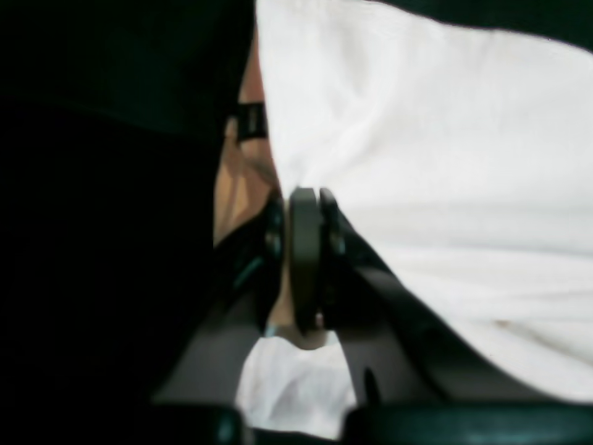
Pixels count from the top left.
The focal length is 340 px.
What's the depth to pixel (105, 115)? Round it. Say it as you would aloud.
six inches

How far away does pixel (294, 403) sit from the point where this was shot? Round it. Say it as you would aloud.
six inches

Measure the straight-line distance from pixel (426, 118) to pixel (262, 406). Round it. Say it as you would aloud.
six inches

what depth is pixel (259, 410) at
Round it. Say it as you would aloud.
six inches

distance pixel (105, 115) and pixel (423, 40)
Round it. Say it as you would aloud.
five inches

If I'm looking through this camera, how far away is pixel (423, 40)? Round it. Say it as you would aloud.
five inches

Can you tell if pixel (457, 259) is more than 2 inches away from the camera? True or false?
true

